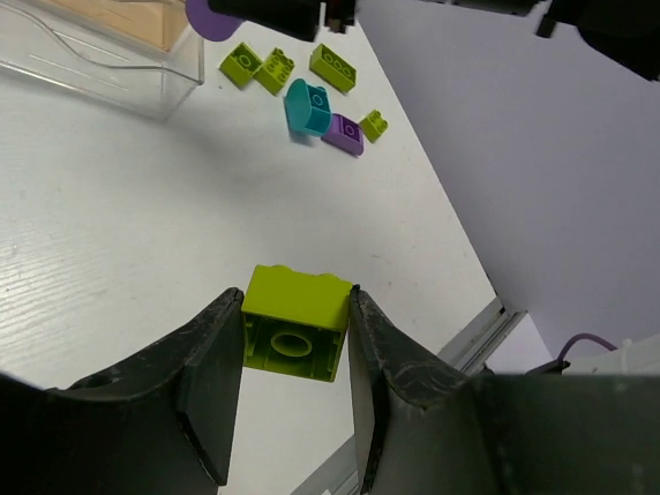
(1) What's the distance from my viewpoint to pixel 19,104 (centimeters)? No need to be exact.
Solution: 33
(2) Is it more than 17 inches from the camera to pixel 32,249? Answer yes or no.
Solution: No
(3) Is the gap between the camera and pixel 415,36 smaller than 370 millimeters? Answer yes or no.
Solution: No
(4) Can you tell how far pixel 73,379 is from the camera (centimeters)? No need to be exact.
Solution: 29
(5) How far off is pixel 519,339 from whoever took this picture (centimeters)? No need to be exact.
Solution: 71
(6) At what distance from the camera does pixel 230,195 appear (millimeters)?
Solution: 433
